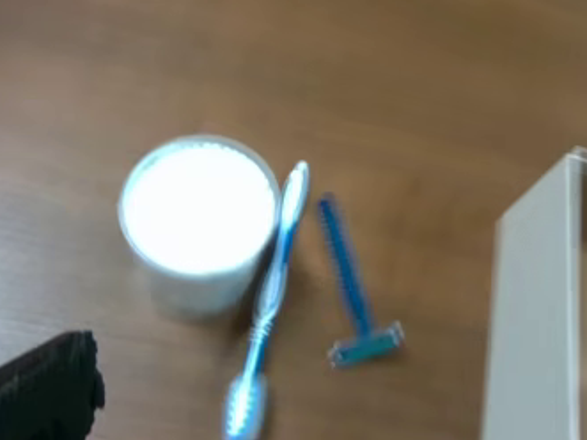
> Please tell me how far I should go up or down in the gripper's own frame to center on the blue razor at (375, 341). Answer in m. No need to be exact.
0.20 m down
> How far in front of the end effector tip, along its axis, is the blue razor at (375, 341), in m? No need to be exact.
roughly 0.21 m
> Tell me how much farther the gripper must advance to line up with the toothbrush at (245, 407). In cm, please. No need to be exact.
roughly 15 cm
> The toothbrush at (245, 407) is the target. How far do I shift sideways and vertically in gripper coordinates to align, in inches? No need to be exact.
3 in to the left, then 7 in down
